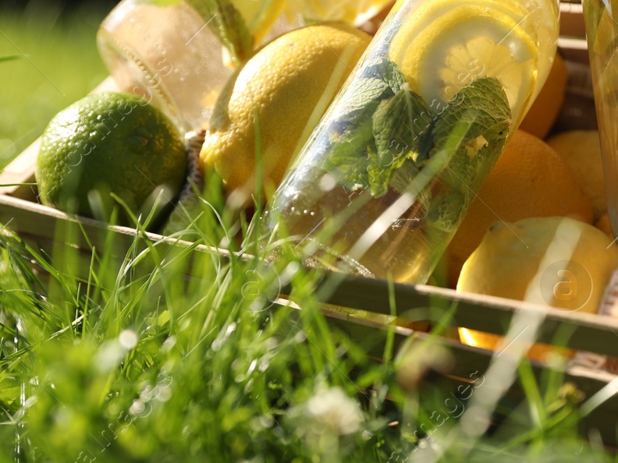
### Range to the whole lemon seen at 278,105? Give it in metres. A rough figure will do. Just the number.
0.63

